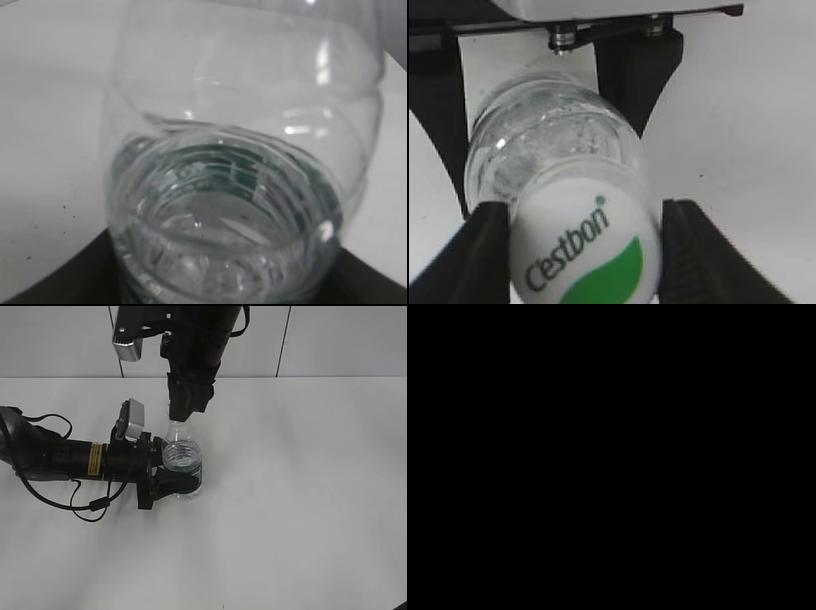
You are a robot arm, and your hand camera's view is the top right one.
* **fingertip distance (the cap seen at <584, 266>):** 0.6 cm
